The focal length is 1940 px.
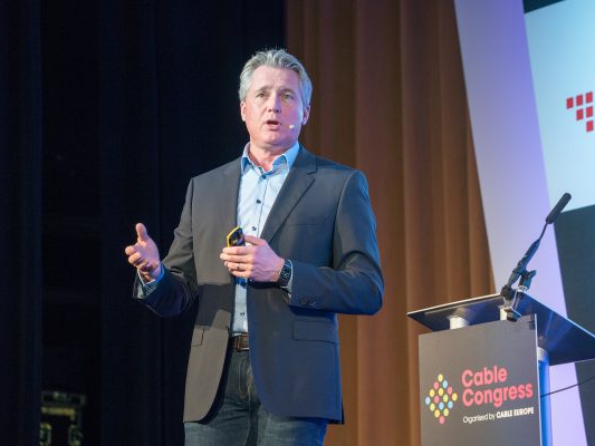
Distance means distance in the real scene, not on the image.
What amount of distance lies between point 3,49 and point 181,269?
3.09 m

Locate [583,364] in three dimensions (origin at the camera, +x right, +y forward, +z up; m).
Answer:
(1.04, 7.08, -0.51)

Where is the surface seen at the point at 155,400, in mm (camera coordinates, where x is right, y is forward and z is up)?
(-611, 8377, -767)

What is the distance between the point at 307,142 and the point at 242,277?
5.36 m

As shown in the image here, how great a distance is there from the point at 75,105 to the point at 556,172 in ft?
7.75

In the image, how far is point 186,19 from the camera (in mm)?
9415

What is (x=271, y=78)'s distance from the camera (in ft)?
16.9

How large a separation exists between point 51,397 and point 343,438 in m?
1.43

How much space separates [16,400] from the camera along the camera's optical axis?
753 centimetres

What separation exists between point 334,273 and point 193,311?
4.45 m

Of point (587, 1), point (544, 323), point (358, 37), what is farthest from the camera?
point (358, 37)

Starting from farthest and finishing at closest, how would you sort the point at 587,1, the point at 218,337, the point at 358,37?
1. the point at 358,37
2. the point at 587,1
3. the point at 218,337

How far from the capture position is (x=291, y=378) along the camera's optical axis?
4410 millimetres

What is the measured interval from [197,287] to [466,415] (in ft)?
2.91

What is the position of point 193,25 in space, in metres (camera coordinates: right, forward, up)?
(-0.51, 9.48, 0.97)

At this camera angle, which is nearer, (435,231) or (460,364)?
(460,364)

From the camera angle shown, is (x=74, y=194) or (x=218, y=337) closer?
(x=218, y=337)

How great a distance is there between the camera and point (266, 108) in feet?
16.6

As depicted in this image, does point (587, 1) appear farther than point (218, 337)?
Yes

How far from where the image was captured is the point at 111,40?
873 cm

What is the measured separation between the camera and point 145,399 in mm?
8322

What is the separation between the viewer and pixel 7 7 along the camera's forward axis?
8050 mm

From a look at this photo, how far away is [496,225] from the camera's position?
792cm
